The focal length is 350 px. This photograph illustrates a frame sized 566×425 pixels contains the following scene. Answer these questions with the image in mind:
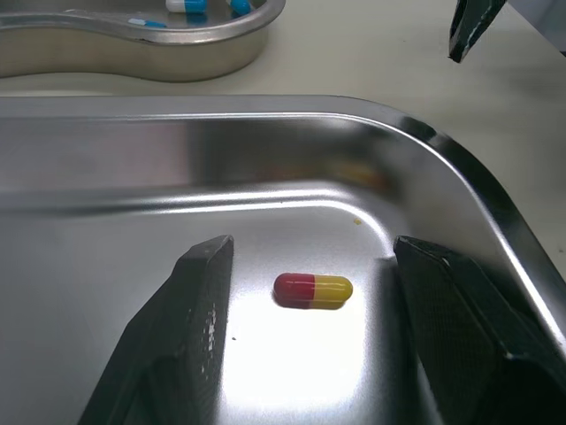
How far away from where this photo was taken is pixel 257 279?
0.339 ft

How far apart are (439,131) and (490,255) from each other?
41 mm

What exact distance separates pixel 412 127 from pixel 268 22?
0.254 feet

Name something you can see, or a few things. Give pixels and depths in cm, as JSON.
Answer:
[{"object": "red-yellow capsule", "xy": [312, 290], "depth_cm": 9.5}]

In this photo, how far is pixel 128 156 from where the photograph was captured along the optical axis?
0.348 feet

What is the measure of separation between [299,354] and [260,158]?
0.194ft

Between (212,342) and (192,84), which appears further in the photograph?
(192,84)

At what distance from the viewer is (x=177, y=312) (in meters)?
0.07

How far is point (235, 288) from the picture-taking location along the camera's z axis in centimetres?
10.1

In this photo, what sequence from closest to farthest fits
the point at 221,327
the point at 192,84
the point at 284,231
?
1. the point at 221,327
2. the point at 284,231
3. the point at 192,84

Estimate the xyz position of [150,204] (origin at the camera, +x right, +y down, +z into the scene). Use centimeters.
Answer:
(-4.4, -0.3, 11.4)

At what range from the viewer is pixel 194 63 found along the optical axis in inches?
5.41

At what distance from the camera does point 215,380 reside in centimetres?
8.5

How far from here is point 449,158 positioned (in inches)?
3.91

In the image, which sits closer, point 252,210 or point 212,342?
point 212,342

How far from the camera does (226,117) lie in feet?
0.34

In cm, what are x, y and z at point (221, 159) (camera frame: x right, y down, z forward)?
(-2.0, -1.7, 11.0)

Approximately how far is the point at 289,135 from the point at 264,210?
2.7 centimetres
